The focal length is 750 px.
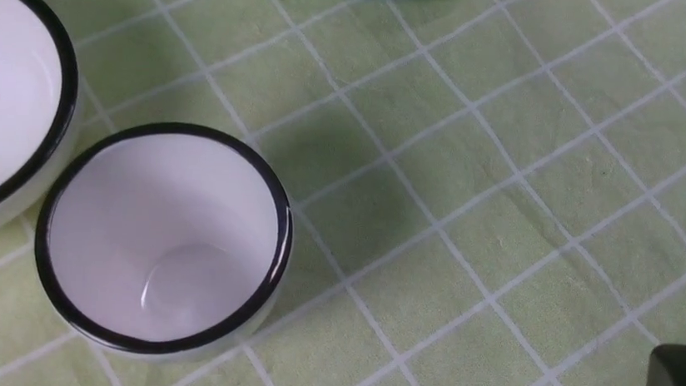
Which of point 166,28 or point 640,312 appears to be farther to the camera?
point 166,28

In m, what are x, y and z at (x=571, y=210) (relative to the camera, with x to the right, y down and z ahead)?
(0.105, 0.008, 0.337)

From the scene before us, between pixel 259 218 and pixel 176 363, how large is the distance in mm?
76

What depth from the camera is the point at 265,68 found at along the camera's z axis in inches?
14.04

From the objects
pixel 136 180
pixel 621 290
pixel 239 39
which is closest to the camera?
pixel 136 180

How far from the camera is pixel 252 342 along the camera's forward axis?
1.006 feet

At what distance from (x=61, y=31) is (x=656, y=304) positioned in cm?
26.9

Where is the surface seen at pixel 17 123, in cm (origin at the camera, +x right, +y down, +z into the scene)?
(-13.1, -2.8, 32.2)

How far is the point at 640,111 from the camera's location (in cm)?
36.1

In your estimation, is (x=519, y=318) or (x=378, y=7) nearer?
(x=519, y=318)

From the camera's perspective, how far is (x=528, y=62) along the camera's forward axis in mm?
368

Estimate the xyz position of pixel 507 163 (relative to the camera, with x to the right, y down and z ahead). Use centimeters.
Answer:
(7.6, -1.4, 34.5)

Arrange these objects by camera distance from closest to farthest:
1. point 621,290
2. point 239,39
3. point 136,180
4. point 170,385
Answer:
point 136,180
point 170,385
point 621,290
point 239,39

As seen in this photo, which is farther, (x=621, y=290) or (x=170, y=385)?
(x=621, y=290)

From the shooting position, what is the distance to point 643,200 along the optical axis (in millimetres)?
342

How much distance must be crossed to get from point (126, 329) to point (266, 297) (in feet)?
0.238

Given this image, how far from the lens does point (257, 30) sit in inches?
14.36

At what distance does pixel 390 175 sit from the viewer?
1.112 feet

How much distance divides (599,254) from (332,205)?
0.400ft

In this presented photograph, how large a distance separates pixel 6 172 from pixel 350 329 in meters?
0.152

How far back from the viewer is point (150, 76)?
35.1cm

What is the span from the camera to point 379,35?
368 mm

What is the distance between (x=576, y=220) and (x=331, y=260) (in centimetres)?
11.3
